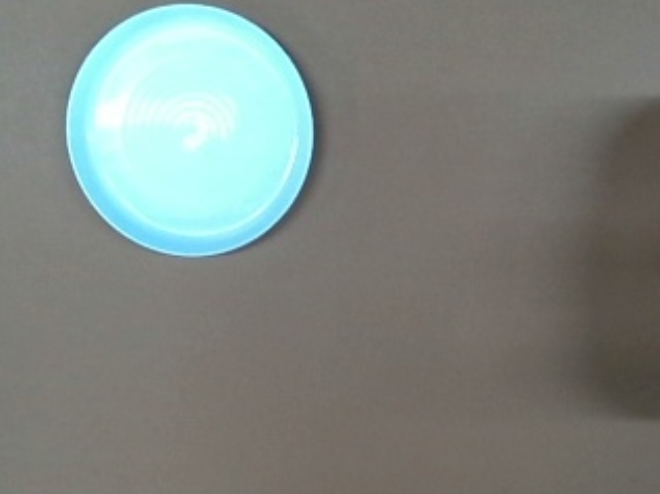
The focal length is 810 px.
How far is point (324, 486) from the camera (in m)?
0.67
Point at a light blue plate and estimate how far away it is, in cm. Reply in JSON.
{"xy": [189, 108], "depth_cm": 60.7}
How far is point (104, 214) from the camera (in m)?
0.61
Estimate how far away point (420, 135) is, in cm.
61.9
